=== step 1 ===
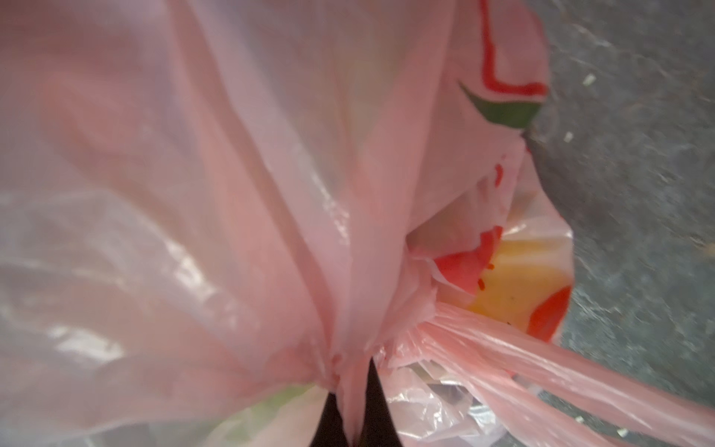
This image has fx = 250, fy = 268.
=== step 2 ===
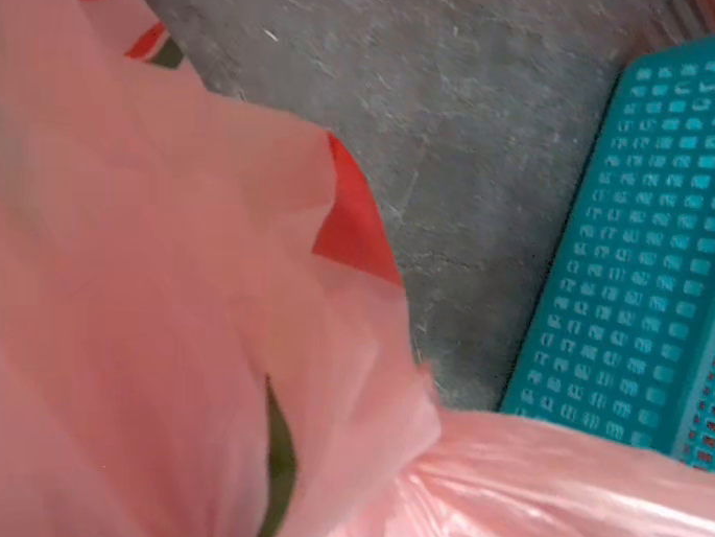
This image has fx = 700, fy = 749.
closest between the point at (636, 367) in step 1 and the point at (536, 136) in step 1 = point at (536, 136) in step 1
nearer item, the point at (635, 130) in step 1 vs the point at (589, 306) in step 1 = point at (635, 130) in step 1
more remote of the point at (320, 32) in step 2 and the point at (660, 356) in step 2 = point at (660, 356) in step 2
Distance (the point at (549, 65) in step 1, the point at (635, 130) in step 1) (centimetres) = 6.9
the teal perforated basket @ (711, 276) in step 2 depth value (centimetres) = 36.2
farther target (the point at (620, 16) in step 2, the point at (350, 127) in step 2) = point at (620, 16) in step 2
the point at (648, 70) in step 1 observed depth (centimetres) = 14.3
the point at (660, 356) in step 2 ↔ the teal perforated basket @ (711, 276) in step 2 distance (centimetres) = 4.3
